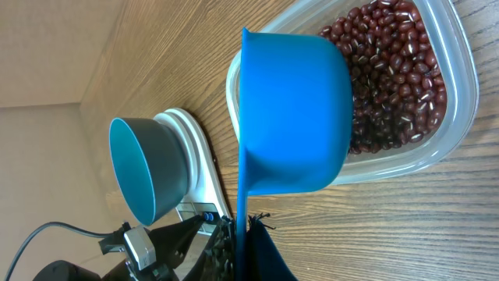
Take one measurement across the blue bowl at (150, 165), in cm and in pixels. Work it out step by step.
Real span ~ 13.7 cm
Edge pixels: (134, 118), (165, 213)
Span in the image = sqrt((165 - 134)**2 + (213 - 118)**2) = 100 px
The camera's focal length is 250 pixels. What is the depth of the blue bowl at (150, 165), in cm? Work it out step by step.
Depth = focal length * real span / span in the image = 250 * 13.7 / 100 = 34.2 cm
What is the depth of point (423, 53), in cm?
13.6
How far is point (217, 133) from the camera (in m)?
0.370
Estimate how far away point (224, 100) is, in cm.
34.2
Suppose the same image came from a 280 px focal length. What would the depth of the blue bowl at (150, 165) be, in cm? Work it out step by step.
Depth = focal length * real span / span in the image = 280 * 13.7 / 100 = 38.4 cm
